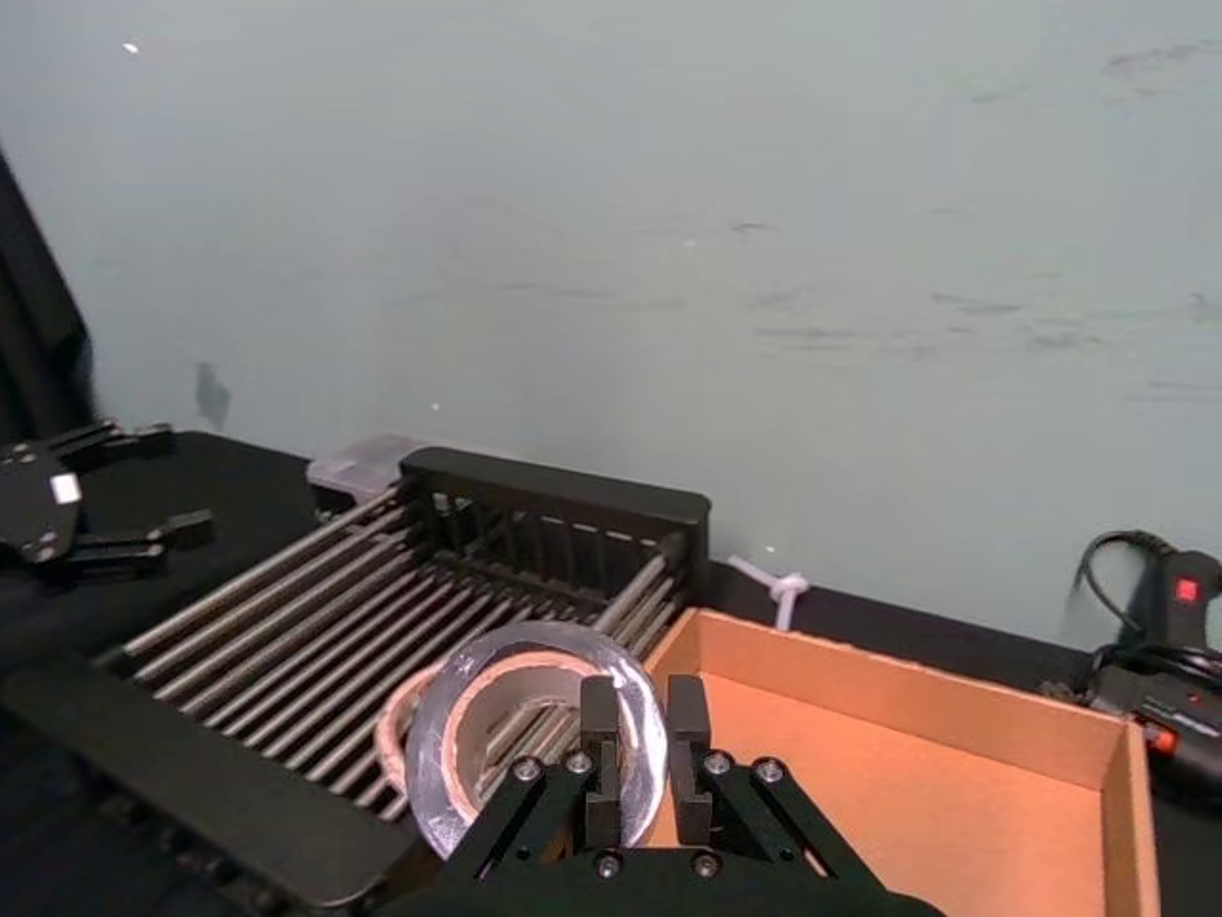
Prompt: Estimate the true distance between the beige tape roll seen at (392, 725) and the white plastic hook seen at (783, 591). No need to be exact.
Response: 23 centimeters.

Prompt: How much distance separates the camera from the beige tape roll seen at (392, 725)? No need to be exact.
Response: 35 centimeters.

